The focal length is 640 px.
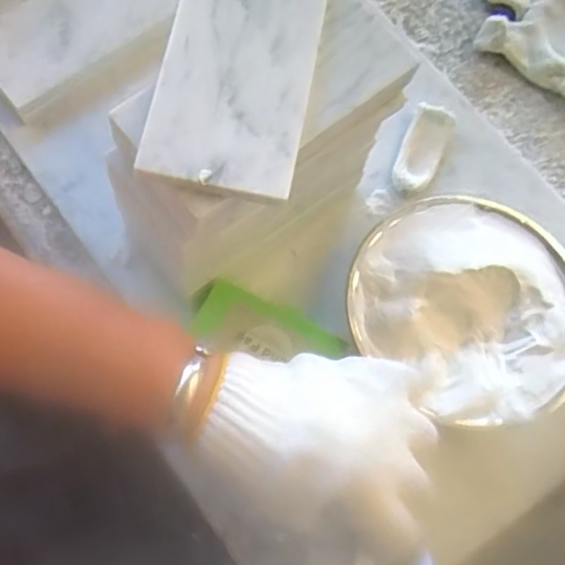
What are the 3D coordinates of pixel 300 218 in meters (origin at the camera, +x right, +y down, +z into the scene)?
(0.011, -0.042, 0.430)

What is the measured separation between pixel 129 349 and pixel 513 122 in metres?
0.359

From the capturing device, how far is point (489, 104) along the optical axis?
0.530m

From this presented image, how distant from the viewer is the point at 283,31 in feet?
1.143

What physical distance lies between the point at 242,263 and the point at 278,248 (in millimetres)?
28

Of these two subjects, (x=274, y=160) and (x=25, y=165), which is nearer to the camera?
(x=274, y=160)

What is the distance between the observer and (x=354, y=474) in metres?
0.295

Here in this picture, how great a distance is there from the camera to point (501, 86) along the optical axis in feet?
1.753

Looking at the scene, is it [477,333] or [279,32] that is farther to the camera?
[477,333]

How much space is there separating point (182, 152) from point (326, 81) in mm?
92

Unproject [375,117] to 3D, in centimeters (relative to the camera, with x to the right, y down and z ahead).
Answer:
(5.3, -9.5, 38.5)

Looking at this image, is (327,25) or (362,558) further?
(327,25)

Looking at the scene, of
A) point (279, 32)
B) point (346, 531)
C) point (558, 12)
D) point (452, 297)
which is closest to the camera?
point (346, 531)

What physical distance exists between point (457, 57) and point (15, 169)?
0.356 metres

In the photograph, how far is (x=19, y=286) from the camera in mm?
305

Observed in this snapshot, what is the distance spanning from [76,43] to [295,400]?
12.57 inches

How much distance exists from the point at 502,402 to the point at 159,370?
20.8 centimetres

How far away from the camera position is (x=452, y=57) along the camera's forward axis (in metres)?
0.539

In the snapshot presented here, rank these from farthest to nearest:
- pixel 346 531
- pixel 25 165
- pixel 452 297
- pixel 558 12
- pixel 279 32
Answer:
1. pixel 558 12
2. pixel 25 165
3. pixel 452 297
4. pixel 279 32
5. pixel 346 531

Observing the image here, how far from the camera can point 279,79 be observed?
0.336m

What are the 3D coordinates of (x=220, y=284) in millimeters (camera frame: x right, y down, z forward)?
(-40, 2, 404)

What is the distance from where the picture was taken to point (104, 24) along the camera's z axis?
1.543 ft

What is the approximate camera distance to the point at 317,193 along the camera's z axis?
413 mm
